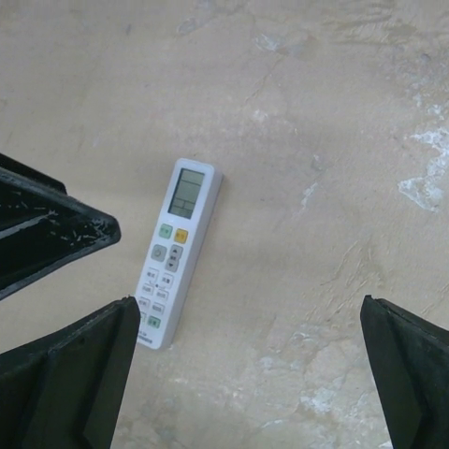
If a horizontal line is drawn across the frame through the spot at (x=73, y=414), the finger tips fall above it.
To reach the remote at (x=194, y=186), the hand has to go left.
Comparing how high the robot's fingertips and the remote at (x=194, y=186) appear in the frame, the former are lower.
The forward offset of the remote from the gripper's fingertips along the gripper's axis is 6 in.
